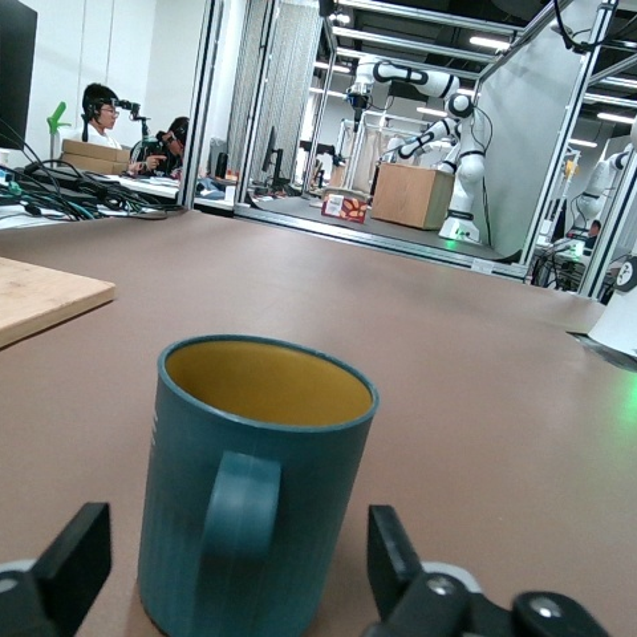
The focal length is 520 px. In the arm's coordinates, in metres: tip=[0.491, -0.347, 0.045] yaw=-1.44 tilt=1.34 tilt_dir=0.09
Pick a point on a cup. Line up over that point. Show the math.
Cup: at (258, 486)
Spot straight below the gripper: (239, 518)
Offset right in the picture ≈ 0.003 m
Offset up in the picture ≈ -0.011 m (as if seen from straight overhead; perspective puts the point's pixel above the landing spot)
Picture right, in the arm's axes = (cos(yaw), sin(yaw)) = (cos(-1.44), sin(-1.44)) = (0.130, -0.991)
Picture up, in the arm's axes = (-sin(yaw), cos(yaw)) = (0.991, 0.130)
Move = offset right × picture right + offset up × picture up = 0.003 × (0.130, -0.991) + (-0.011) × (0.991, 0.130) = (-0.011, -0.004) m
New position = tip + move = (0.491, -0.347) + (-0.011, -0.004) = (0.480, -0.351) m
Distance to move = √((-0.011)² + (-0.004)²) = 0.012 m
Lined up to begin with (within 0.02 m)? 0.012 < 0.02, so yes
